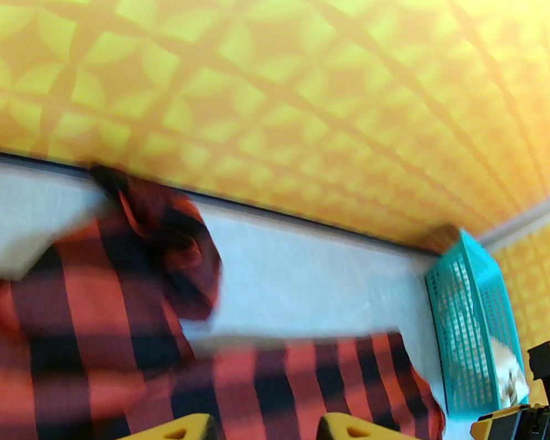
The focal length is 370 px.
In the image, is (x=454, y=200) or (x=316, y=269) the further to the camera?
(x=454, y=200)

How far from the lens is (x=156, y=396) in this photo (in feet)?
0.755

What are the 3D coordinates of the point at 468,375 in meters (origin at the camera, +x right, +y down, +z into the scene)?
(0.307, 0.238, 0.482)

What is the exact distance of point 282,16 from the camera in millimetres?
216

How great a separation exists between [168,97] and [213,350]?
20.2 centimetres

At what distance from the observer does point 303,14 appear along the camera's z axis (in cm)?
21.7

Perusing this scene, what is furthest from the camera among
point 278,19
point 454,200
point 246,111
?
point 454,200

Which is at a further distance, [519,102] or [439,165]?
[439,165]

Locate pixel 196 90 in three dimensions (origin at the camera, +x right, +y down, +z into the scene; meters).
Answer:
(-0.056, -0.096, 0.257)

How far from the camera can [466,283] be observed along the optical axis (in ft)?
1.799

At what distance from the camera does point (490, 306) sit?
678 millimetres

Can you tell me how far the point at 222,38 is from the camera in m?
0.223

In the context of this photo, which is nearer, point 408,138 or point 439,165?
point 408,138

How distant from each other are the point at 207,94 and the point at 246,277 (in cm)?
17.4

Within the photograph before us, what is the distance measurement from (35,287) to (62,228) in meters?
0.058

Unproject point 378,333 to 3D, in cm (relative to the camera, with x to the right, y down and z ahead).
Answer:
(13.7, 14.6, 45.6)

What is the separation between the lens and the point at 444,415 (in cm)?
45.2

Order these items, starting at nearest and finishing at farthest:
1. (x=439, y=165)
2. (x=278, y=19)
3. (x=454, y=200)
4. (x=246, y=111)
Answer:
(x=278, y=19) < (x=246, y=111) < (x=439, y=165) < (x=454, y=200)

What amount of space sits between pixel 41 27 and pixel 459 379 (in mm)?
663

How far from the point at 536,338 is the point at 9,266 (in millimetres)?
893

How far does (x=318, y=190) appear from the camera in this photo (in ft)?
1.382

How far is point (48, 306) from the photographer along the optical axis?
0.204 m

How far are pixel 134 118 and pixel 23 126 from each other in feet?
0.302
